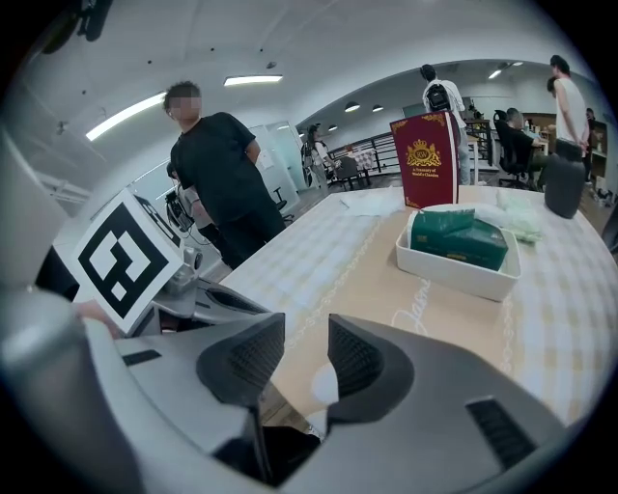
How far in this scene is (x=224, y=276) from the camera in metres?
2.29

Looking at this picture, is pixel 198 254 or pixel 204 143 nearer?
pixel 198 254

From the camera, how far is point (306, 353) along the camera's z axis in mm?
210

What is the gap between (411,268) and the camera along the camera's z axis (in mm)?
242

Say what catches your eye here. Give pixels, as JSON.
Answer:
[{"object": "holder", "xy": [455, 272]}]

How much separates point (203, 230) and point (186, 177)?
1.20 m

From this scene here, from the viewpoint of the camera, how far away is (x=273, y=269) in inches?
17.52

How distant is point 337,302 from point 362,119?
4943 mm

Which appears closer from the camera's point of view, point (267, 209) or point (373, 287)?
point (373, 287)

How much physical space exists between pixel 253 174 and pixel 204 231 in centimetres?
136.3

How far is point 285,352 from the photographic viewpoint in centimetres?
22.3

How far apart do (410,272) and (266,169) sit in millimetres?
3907

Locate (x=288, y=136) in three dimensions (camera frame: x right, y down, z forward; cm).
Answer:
(-57.1, -318.8, 369.4)

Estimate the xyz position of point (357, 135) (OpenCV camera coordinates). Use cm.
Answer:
(146.1, -320.9, 357.0)

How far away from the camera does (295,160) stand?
4.00 meters

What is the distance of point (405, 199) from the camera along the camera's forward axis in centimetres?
43.6

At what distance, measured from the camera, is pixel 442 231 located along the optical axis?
7.15 inches

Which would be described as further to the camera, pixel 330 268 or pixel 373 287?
pixel 330 268
